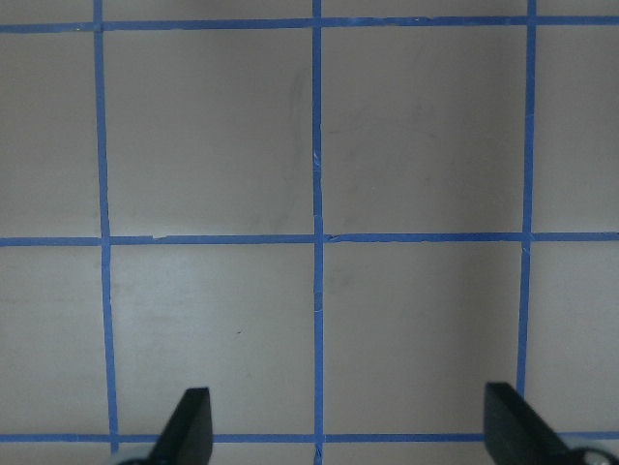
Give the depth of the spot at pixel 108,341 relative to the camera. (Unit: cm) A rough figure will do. ~52 cm
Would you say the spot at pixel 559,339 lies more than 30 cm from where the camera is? Yep
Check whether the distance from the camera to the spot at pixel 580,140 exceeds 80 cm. Nope
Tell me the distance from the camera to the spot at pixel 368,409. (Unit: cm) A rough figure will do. ~52 cm
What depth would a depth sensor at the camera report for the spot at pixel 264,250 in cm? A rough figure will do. ~51 cm
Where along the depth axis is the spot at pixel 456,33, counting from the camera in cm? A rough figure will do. ~49 cm
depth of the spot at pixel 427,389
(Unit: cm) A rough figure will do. ~52 cm
